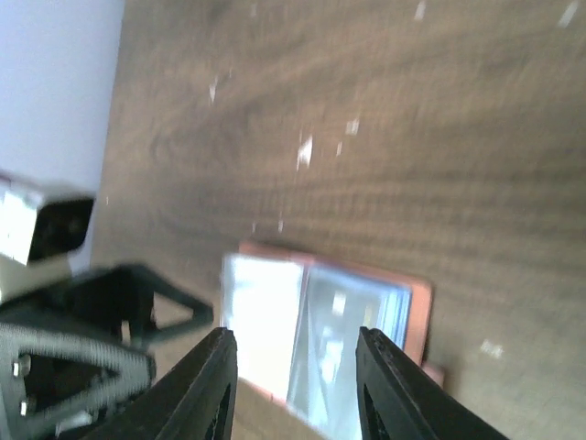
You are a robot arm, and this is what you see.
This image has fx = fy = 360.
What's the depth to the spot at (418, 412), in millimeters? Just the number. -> 56
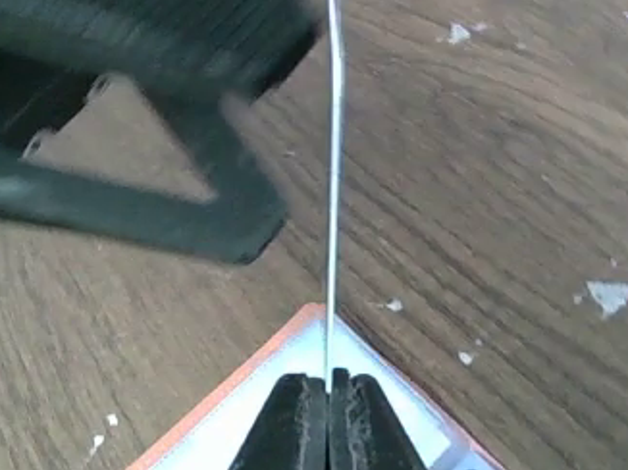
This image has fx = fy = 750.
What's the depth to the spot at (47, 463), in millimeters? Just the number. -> 269
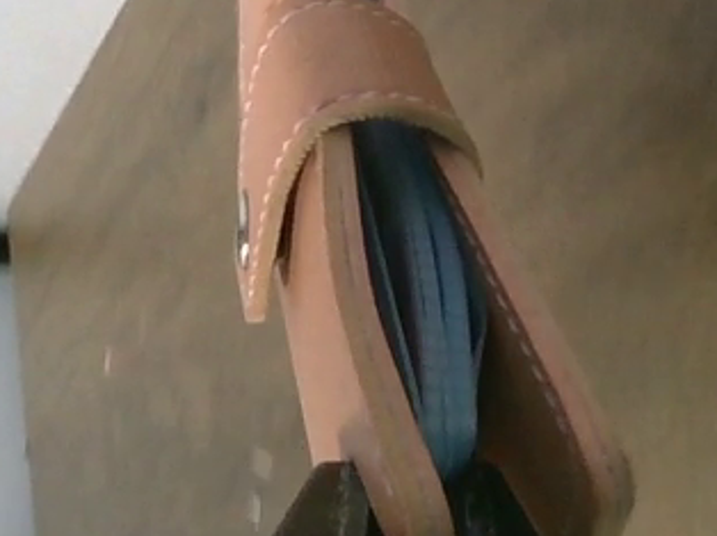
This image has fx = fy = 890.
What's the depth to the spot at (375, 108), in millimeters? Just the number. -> 90
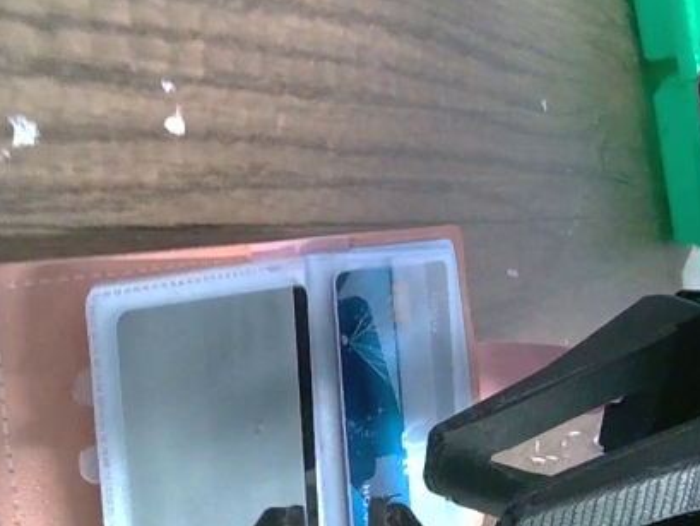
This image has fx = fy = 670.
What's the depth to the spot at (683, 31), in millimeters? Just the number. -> 357
